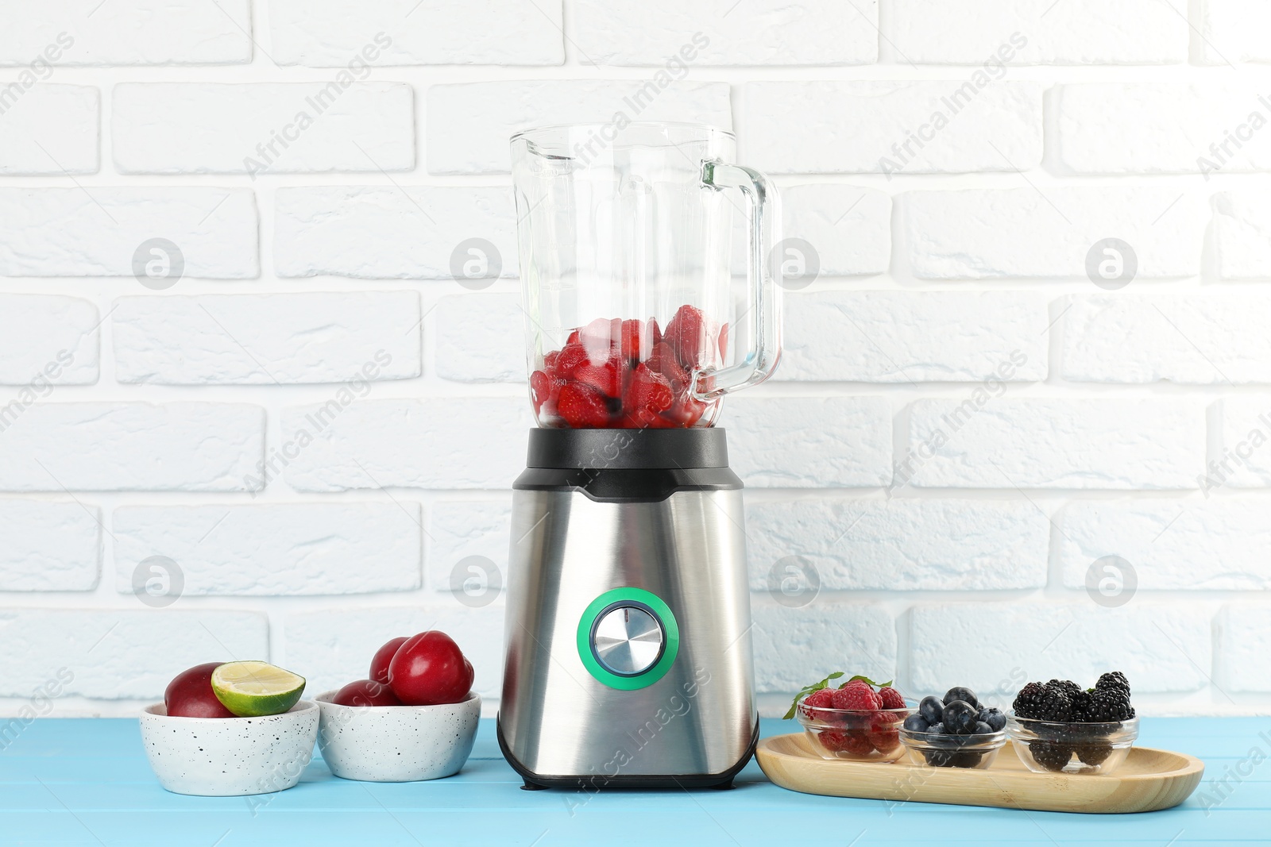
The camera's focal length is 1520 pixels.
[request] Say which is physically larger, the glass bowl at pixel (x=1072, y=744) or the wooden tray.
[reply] wooden tray
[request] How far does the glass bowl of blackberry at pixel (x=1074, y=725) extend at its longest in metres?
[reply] 0.079
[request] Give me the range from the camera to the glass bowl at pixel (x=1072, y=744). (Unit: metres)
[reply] 0.910
